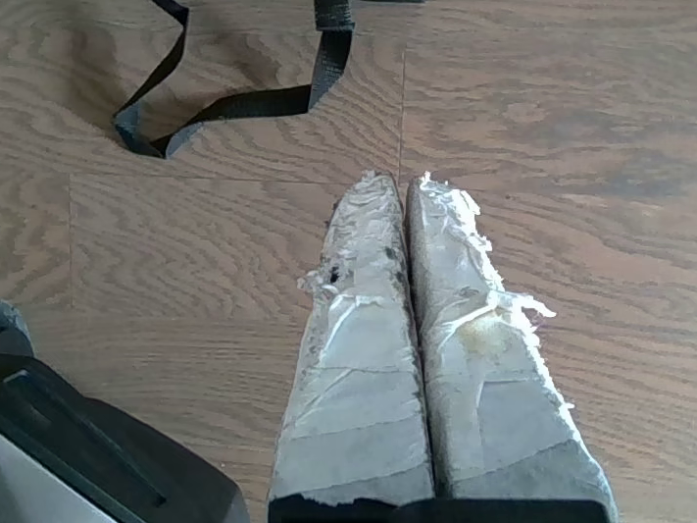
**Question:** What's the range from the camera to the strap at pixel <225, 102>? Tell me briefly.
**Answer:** The distance between the lens and the strap at pixel <225, 102> is 56 cm.

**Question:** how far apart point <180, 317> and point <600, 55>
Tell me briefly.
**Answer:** Point <600, 55> lies at a distance from point <180, 317> of about 45 cm.

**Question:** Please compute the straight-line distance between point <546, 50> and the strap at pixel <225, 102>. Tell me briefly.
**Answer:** Point <546, 50> and the strap at pixel <225, 102> are 29 cm apart.

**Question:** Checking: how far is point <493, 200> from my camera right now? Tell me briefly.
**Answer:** In camera coordinates, point <493, 200> has a depth of 57 cm.

